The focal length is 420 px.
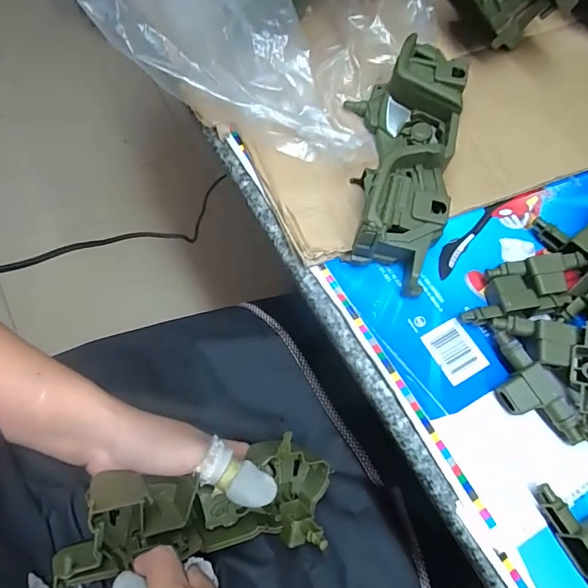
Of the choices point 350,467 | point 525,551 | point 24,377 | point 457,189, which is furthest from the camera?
point 350,467

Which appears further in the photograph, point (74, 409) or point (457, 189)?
point (457, 189)

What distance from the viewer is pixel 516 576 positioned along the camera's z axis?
21.7 centimetres

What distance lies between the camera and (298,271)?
0.929 feet

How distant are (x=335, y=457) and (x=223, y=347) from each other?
0.451 feet

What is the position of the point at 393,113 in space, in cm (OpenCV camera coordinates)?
(7.0, -12.8, 30.0)

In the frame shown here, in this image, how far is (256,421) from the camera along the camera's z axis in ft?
1.17

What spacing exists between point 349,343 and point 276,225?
9.6 centimetres

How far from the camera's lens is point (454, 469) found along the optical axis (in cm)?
23.6

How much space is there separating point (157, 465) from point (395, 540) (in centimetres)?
22.1

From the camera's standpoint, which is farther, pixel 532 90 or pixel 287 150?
pixel 532 90

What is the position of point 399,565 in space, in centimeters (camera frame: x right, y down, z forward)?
(8.8, 22.5, 35.2)

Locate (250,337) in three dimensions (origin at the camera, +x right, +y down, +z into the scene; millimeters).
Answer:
(-41, 41, 395)

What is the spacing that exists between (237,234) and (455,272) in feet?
2.55

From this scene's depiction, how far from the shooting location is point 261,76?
0.27 metres

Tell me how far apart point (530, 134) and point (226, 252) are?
2.589ft

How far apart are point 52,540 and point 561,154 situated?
41.8cm

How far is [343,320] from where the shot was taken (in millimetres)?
271

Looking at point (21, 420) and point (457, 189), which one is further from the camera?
point (457, 189)

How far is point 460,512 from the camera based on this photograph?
9.00 inches

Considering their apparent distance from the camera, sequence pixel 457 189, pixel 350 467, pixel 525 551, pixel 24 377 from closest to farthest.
pixel 525 551
pixel 24 377
pixel 457 189
pixel 350 467

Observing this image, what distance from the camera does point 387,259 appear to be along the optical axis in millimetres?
275

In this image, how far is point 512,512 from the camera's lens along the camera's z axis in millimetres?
228
